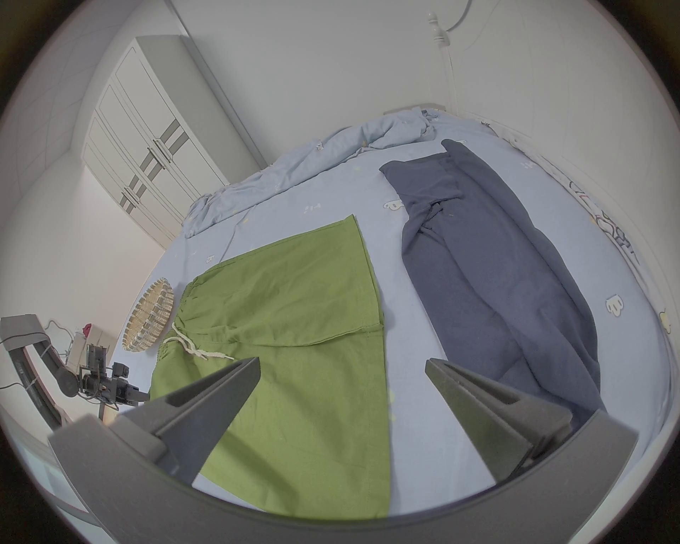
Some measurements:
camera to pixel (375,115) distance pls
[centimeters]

Roughly 114.8 centimeters.

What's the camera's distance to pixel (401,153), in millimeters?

It's 519 millimeters away.

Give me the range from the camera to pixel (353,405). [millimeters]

I'd say 178 millimeters.

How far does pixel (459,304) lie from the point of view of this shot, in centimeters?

Pixel (459,304) sits about 20.0 centimeters away.

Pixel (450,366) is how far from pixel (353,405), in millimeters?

They're about 153 millimeters apart.

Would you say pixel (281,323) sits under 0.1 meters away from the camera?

No.

